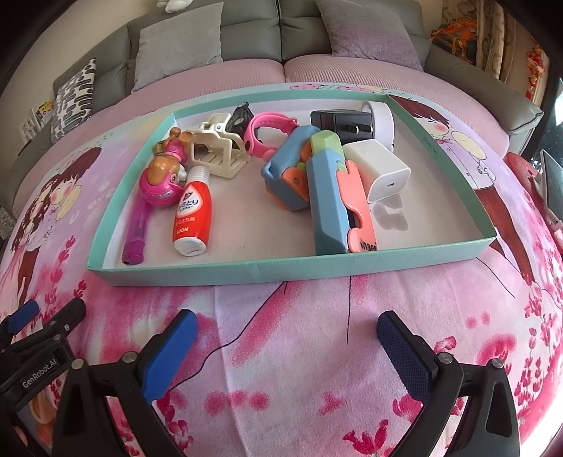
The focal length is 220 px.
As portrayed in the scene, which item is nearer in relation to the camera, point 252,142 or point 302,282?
point 302,282

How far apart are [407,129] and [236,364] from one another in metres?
0.273

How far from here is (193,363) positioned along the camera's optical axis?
10.0cm

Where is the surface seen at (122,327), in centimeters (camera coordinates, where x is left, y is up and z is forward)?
(11.1, -5.4, 11.0)

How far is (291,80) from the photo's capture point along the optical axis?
0.439 m

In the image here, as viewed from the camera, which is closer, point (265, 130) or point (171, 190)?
point (171, 190)

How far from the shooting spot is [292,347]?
0.344ft

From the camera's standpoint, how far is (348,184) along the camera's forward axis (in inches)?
4.62

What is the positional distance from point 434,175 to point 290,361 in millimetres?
198

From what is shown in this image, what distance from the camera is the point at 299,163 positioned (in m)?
0.132

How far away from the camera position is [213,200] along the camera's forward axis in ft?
0.525

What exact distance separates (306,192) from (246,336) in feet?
0.298

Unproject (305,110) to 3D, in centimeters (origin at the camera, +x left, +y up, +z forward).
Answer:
(-2.6, 17.7, 23.6)

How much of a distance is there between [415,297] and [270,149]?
0.470 feet

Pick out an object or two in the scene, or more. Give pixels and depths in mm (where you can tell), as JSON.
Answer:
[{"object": "pink watch", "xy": [266, 129]}, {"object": "shallow teal box", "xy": [289, 272], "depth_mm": 113}, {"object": "cream plastic stand", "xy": [218, 150], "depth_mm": 162}, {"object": "white charger", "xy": [381, 168], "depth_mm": 130}, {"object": "black adapter", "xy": [339, 123], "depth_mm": 146}, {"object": "purple lighter", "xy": [135, 233], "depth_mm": 139}]

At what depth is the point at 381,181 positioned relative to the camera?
131 millimetres

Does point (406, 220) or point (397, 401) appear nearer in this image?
point (397, 401)

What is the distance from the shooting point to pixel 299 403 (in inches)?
3.46
